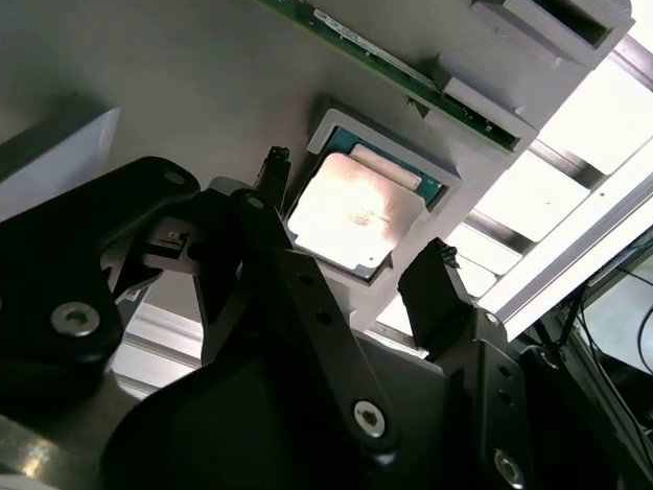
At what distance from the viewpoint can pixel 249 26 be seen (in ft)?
0.445

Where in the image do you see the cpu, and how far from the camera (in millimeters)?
(352,215), 159 millimeters

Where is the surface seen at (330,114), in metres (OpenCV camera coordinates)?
(0.001, -0.044, 0.140)

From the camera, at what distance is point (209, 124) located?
155 millimetres

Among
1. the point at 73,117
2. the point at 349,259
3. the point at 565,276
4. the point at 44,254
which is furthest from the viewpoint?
the point at 565,276

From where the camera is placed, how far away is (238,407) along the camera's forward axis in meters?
0.063

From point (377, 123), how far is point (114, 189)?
0.096m

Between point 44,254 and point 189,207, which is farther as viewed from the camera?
point 189,207

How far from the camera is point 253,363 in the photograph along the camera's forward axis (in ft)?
0.238

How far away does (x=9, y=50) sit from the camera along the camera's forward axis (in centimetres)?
14.2

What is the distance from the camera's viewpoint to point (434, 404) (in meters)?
0.081

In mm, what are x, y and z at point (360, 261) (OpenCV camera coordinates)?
(14, 7, 173)

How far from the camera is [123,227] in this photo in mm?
82

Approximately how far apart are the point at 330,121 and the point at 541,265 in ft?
0.423

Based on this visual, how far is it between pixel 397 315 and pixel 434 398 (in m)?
0.139

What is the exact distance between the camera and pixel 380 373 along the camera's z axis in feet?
0.266

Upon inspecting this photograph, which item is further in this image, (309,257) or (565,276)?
(565,276)

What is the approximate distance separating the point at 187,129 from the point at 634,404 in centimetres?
195.3
